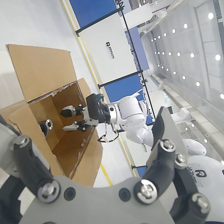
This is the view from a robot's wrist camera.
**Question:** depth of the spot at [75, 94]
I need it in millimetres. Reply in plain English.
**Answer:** Relative to the camera, the spot at [75, 94] sits at a depth of 548 millimetres.

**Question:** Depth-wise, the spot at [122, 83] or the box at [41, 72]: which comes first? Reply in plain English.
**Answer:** Out of the spot at [122, 83] and the box at [41, 72], closest to the camera is the box at [41, 72].

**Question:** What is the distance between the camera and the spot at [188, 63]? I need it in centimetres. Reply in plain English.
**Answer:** The spot at [188, 63] has a depth from the camera of 644.9 centimetres.

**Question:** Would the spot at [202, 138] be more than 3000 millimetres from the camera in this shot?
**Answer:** Yep

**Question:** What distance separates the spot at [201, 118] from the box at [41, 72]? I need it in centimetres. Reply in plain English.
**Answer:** The segment joining the spot at [201, 118] and the box at [41, 72] has a length of 751.7 centimetres.

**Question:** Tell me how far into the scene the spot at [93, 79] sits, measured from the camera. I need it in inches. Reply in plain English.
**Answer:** Measured from the camera, the spot at [93, 79] is 121.9 inches away.

